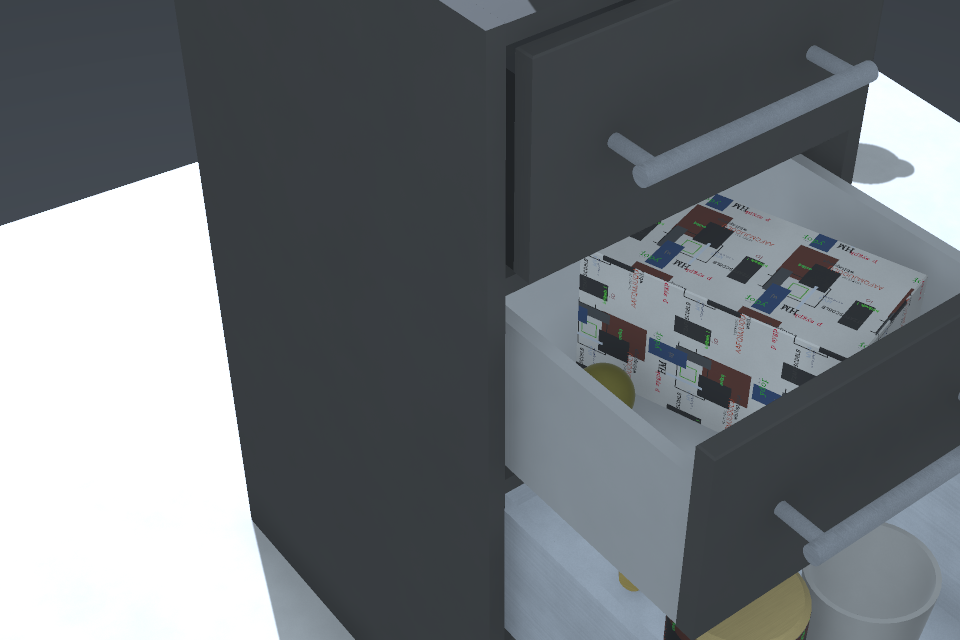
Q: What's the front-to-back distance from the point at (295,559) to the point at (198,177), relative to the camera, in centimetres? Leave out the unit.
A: 40.7
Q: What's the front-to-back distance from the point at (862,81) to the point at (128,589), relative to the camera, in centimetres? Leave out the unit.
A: 39.1
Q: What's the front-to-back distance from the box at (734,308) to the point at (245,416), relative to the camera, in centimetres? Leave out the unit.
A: 31.3
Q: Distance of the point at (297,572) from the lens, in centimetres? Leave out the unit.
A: 116.4
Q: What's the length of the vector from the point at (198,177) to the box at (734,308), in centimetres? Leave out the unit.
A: 87.4
